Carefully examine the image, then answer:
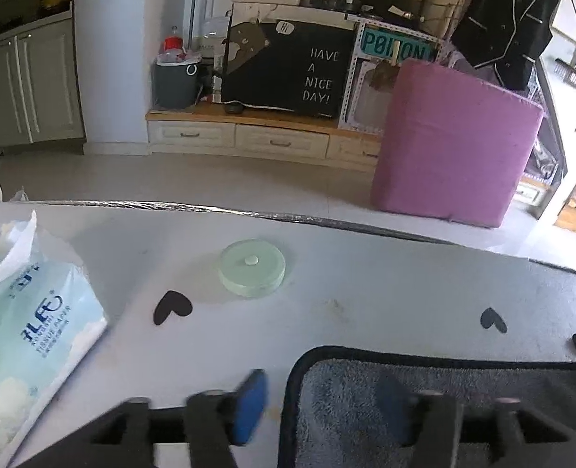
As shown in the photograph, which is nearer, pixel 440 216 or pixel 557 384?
pixel 557 384

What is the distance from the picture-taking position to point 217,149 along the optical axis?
5.970 feet

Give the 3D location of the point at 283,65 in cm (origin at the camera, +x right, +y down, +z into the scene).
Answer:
(-3.7, -83.8, 160.6)

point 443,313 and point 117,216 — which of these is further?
point 117,216

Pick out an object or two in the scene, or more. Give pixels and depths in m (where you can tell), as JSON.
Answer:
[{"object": "tissue pack", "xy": [7, 348]}, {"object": "grey towel", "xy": [488, 390], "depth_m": 0.194}, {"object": "pale green round lid", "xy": [251, 269], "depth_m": 0.255}]

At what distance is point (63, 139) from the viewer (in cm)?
182.7

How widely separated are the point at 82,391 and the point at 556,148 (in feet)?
7.437

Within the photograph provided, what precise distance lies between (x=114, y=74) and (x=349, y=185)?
4.534ft

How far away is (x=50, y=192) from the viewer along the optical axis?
5.062 ft

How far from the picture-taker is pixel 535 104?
1.291 meters

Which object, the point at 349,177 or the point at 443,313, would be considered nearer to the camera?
the point at 443,313

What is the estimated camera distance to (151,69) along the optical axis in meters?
1.626

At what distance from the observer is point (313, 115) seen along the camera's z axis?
1.753 m

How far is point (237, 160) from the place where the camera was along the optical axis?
1824 millimetres

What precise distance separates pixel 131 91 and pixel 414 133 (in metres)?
1.412

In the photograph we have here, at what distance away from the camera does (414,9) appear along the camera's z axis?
1.599 metres

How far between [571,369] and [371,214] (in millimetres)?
1413

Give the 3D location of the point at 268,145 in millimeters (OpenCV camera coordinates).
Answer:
(-104, -460, 1789)
